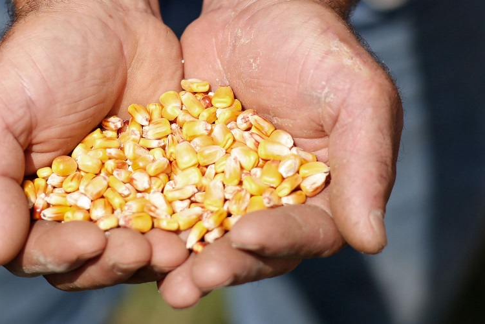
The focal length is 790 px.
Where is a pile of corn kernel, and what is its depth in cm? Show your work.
Pixel: (178, 167)
Endpoints: (22, 185), (325, 164)
Size in pixels = sqrt((325 - 22)^2 + (185 - 164)^2) = 304 px
Real size ≈ 12.0 cm
Depth = focal length * real size / size in pixels = 790 * 12.0 / 304 = 31.2 cm
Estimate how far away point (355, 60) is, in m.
0.295
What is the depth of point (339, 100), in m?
0.291
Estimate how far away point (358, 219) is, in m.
0.264
